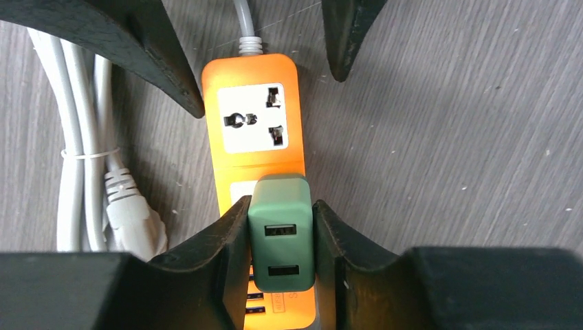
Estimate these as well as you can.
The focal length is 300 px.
Query: From this view, does the teal plug appear narrower than 40 millimeters?
Result: yes
Query: In the image, should the teal plug move up or down to reach the orange power strip?
Result: up
